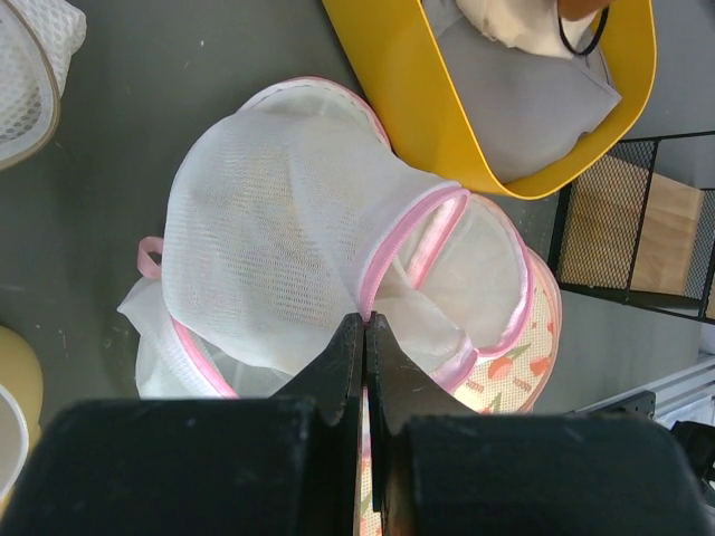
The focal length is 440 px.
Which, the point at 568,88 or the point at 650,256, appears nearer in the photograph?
the point at 568,88

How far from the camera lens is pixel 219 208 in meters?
0.174

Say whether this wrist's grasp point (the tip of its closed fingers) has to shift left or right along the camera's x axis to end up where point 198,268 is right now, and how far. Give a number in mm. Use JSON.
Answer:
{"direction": "left", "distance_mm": 69}

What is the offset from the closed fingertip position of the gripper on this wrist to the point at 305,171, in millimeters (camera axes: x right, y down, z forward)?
(-22, -55, 12)

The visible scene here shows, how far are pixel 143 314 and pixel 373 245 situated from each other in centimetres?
14.6

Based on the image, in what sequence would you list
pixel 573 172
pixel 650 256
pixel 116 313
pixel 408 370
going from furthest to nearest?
1. pixel 650 256
2. pixel 573 172
3. pixel 116 313
4. pixel 408 370

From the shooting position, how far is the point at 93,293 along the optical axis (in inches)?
11.08

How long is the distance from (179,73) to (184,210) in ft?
0.514

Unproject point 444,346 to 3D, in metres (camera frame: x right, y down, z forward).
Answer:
(0.036, 0.035, 0.195)

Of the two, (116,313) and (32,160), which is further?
(116,313)

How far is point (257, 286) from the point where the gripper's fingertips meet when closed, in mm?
46

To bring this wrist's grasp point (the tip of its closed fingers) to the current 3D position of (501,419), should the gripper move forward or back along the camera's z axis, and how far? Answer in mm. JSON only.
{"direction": "back", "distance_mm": 116}

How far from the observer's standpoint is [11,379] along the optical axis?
0.203m

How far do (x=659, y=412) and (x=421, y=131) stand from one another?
640 millimetres

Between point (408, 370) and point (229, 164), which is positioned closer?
point (408, 370)

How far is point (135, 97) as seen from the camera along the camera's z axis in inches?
10.90

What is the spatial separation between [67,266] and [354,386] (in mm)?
264

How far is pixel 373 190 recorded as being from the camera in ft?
0.486

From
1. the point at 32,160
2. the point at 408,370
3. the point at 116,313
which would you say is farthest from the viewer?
the point at 116,313

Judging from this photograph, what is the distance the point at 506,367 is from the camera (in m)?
0.435

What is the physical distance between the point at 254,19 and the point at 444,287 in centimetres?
23.1

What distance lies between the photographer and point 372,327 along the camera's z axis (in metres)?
0.127

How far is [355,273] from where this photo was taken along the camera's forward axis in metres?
0.139

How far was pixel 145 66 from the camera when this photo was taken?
27.7 cm

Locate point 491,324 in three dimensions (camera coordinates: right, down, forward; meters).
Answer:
(0.069, 0.030, 0.235)

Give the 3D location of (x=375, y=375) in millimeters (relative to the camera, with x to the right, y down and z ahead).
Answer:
(3, 22, 90)

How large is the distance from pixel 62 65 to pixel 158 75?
2.47 inches
